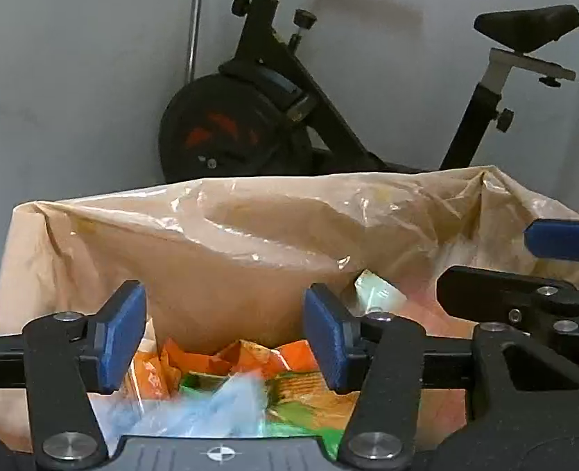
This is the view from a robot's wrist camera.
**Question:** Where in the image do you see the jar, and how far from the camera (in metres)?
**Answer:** Jar not found

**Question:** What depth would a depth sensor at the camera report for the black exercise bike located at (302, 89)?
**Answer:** 1.223 m

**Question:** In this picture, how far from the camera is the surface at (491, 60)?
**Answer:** 1.002 m

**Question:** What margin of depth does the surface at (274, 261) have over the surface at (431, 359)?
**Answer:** 0.191 m

